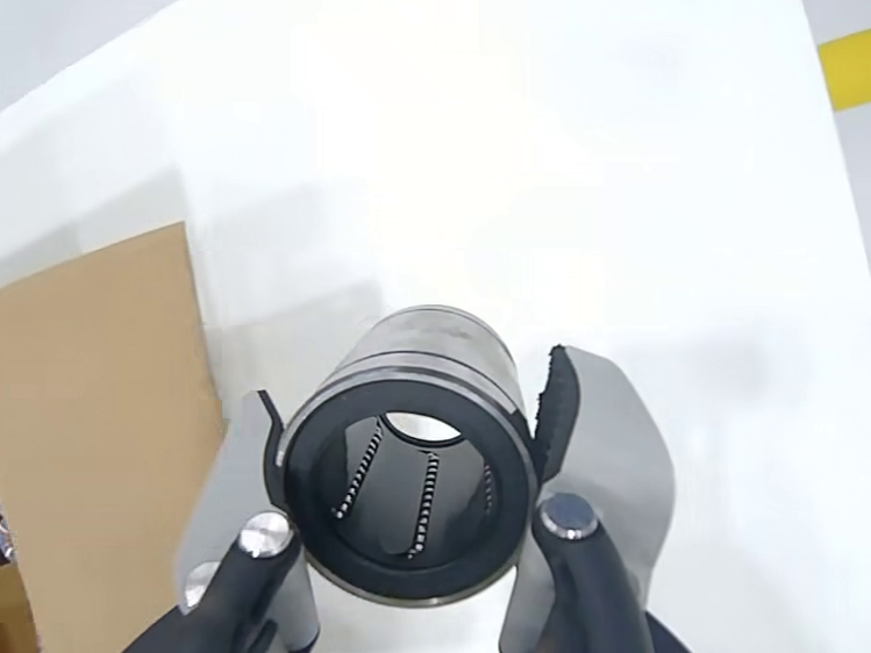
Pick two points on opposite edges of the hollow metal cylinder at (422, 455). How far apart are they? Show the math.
True size: about 4.7 cm
Opposite edges: (283, 485), (529, 433)
Apparent size = sqrt((529 - 283)^2 + (485 - 433)^2) = 251 px
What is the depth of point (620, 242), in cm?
28.6
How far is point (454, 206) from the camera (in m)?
0.314
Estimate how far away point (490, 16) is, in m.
0.293
